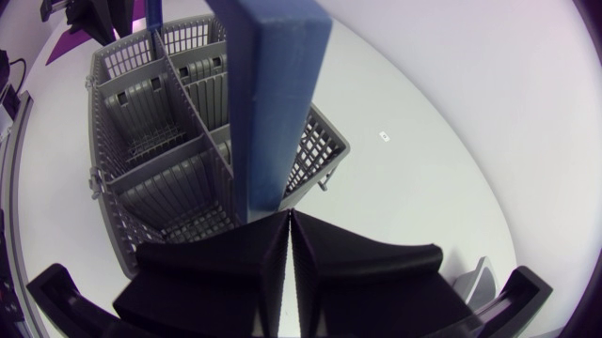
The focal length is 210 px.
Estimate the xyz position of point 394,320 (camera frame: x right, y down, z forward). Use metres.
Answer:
(0.021, 0.033, 0.030)

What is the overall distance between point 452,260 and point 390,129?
0.255 metres

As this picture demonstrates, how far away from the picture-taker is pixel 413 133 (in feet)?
1.192

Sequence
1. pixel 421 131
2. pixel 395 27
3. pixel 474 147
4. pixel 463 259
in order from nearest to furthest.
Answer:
pixel 463 259 → pixel 421 131 → pixel 474 147 → pixel 395 27

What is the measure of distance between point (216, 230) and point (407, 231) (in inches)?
9.51

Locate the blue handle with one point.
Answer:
[273,84]

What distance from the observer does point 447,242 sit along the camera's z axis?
25.7 centimetres

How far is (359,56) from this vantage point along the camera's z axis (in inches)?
18.28

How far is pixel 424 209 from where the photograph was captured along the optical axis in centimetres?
27.8

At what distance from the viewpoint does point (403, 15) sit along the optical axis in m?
0.419

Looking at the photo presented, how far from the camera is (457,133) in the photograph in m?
0.437

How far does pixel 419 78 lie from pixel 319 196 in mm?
464

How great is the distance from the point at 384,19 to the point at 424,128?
340 mm

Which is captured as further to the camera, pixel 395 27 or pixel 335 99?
pixel 395 27

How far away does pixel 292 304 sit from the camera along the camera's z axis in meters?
0.176

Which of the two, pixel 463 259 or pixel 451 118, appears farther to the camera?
pixel 451 118

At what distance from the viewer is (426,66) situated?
1.444 feet

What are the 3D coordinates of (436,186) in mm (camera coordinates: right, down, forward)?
(252, 49, 310)
